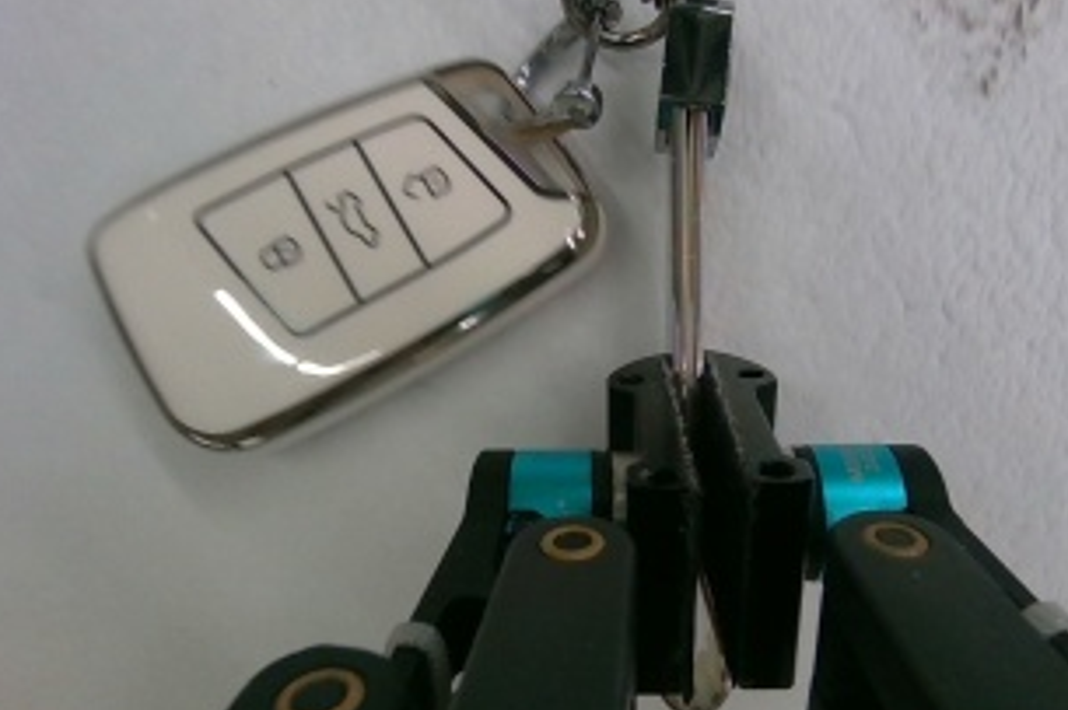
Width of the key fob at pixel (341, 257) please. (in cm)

4.4 centimeters.

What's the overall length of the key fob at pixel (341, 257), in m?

0.072 meters.

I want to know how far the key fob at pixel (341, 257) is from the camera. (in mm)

114 millimeters.

